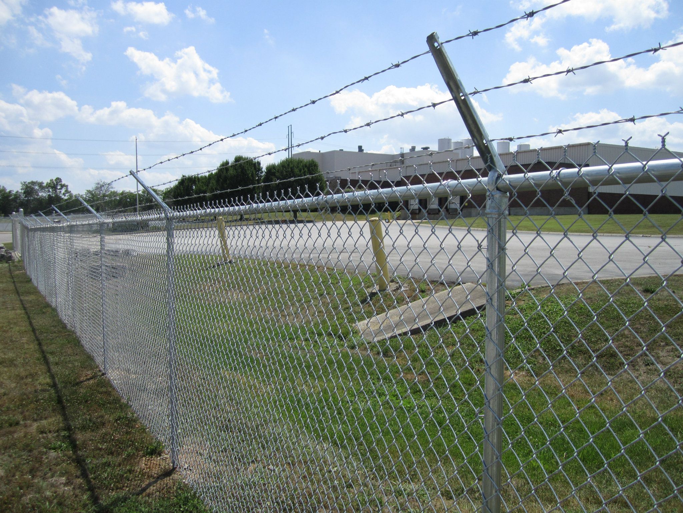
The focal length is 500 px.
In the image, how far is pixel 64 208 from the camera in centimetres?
3178

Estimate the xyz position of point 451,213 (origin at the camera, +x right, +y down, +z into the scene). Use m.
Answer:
(0.48, -0.19, 2.15)

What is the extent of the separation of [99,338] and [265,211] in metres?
4.65

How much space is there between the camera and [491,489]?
63.2 inches

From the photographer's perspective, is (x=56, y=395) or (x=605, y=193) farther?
(x=56, y=395)

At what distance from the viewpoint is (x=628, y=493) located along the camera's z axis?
2986 mm

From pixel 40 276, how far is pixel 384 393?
10992 mm

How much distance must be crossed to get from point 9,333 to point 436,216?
8.64m

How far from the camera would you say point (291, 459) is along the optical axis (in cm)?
367

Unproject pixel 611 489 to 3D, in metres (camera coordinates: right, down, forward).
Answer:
(1.65, 1.42, 3.02)

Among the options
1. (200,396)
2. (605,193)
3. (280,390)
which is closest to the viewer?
(605,193)

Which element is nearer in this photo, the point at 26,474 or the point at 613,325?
the point at 26,474

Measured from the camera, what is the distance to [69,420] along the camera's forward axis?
480 cm

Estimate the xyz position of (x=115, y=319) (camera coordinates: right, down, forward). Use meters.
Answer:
(-2.60, 0.73, 5.71)

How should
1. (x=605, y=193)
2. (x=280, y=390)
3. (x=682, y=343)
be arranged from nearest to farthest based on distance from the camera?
(x=605, y=193) → (x=280, y=390) → (x=682, y=343)

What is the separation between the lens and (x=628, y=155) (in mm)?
1371

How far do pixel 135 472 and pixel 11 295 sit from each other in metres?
10.9

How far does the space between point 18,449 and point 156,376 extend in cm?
128

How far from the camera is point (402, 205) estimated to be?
2.02 meters

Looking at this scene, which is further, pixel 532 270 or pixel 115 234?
pixel 532 270

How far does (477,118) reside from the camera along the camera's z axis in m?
1.63

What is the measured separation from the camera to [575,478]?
3207mm

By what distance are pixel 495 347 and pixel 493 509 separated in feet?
1.77
